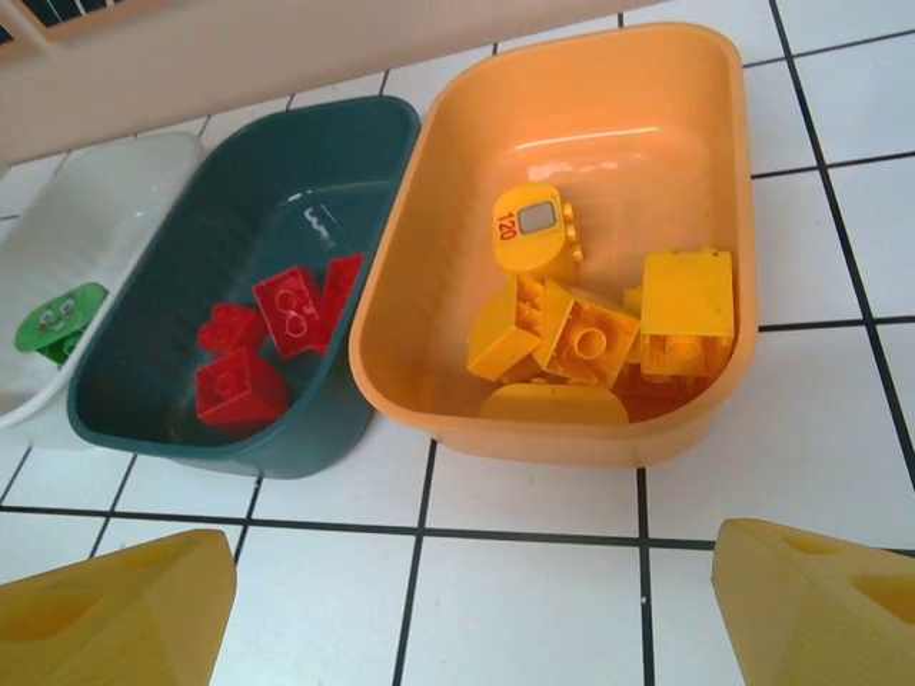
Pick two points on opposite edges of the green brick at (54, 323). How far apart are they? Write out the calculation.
Actual size ≈ 4.8 cm
Opposite edges: (36, 352), (80, 284)
Size in pixels = √((80 − 36)² + (352 − 284)²) = 81 px
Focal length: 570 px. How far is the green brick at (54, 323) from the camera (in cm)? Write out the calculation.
Distance from the camera = focal length × actual size ÷ size in pixels = 570 × 4.8 ÷ 81 = 33.8 cm
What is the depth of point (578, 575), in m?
0.23
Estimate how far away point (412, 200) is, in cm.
29.8
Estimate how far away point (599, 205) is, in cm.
33.1
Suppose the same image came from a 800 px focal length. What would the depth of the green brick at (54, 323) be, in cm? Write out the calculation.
Distance from the camera = focal length × actual size ÷ size in pixels = 800 × 4.8 ÷ 81 = 47.4 cm
